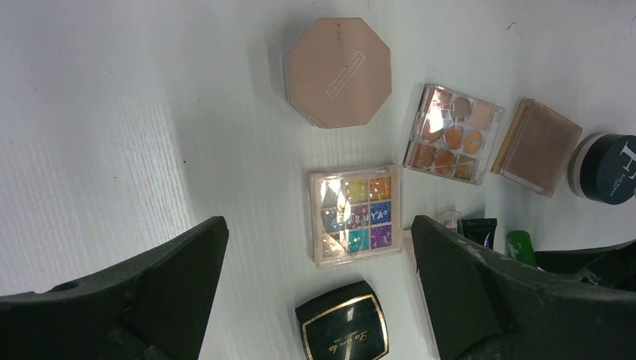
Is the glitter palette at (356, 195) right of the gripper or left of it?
right
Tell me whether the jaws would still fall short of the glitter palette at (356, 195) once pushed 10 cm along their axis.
no
